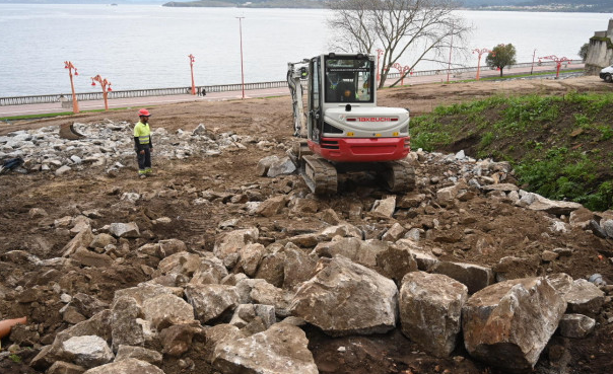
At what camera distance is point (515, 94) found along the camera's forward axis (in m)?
25.1

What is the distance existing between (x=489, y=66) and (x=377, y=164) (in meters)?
51.7

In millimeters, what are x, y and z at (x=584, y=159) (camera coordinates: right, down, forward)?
(6370, -629, 11795)

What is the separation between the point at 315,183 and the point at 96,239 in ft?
14.9

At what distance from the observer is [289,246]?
7845 millimetres

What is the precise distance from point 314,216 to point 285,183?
262 centimetres

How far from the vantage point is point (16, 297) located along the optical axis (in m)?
6.86

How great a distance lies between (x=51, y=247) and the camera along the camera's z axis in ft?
30.8

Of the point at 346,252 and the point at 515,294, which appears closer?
the point at 515,294

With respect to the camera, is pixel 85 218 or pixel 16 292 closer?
pixel 16 292

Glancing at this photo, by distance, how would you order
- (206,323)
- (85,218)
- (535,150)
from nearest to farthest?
(206,323), (85,218), (535,150)

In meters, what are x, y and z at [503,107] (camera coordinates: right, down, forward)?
(6.40, -2.57, 16.73)

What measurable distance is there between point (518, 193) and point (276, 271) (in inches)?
251

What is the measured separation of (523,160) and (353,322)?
9318mm

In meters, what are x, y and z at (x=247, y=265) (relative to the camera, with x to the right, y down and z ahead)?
(-0.85, 1.13, 7.59)

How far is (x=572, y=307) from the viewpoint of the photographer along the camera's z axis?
6.22 metres

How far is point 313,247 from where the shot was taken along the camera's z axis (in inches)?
334

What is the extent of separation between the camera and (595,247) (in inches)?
320

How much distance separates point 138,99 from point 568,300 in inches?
1505

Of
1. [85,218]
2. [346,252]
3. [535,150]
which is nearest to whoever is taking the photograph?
[346,252]

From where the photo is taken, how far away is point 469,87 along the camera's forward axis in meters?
31.4

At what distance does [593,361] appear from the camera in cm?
550

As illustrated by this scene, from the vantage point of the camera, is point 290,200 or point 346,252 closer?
point 346,252
